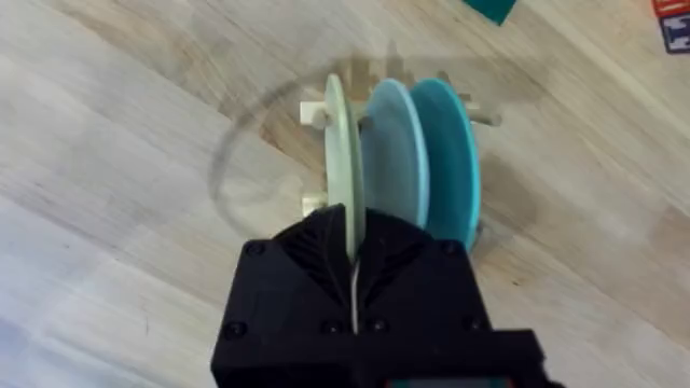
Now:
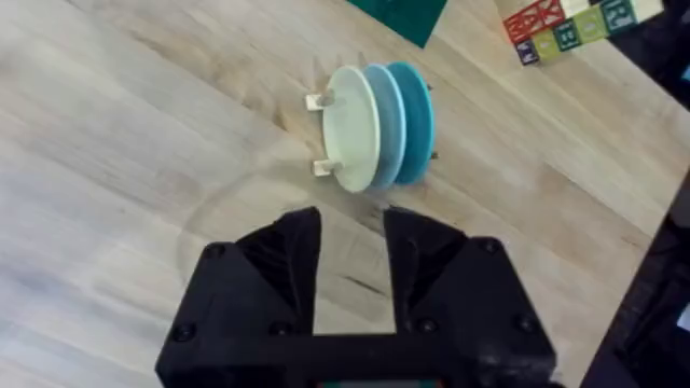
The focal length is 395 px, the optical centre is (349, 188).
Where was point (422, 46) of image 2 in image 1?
[498, 22]
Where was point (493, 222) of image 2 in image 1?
[572, 284]
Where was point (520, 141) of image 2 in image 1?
[636, 173]
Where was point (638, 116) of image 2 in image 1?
out of view
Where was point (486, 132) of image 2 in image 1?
[585, 157]
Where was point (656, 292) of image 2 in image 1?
out of view
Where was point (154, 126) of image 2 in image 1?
[99, 139]
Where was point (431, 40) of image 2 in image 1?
[516, 12]
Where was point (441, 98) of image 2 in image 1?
[519, 105]
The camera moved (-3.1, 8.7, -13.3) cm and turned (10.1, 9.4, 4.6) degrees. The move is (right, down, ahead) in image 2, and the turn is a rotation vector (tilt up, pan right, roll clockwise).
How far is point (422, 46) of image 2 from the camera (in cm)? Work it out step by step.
Same point in image 1: (498, 22)
Lens distortion: small
With the camera's turn undone = (498, 22) rotated by (-10.1, -9.4, -4.6) degrees = (412, 97)
Disparity in y = 97 − 46 = 51 px
Pixels from centre = 97 − 188 = -91 px
Depth = (focal length × move down − pixels from centre × move ahead) / disparity = (395 × 8.7 − (-91) × (-13.3)) / 51 = (3436.5 − 1210.3) / 51 = 2226.2 / 51 = 43.7 cm
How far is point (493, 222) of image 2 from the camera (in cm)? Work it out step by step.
Same point in image 1: (572, 284)
Lens distortion: small
With the camera's turn undone = (572, 284) rotated by (-10.1, -9.4, -4.6) degrees = (512, 335)
Disparity in y = 335 − 222 = 113 px
Pixels from centre = 335 − 188 = 147 px
Depth = (focal length × move down − pixels from centre × move ahead) / disparity = (395 × 8.7 − 147 × (-13.3)) / 113 = (3436.5 − (-1955.1)) / 113 = 5391.6 / 113 = 47.7 cm
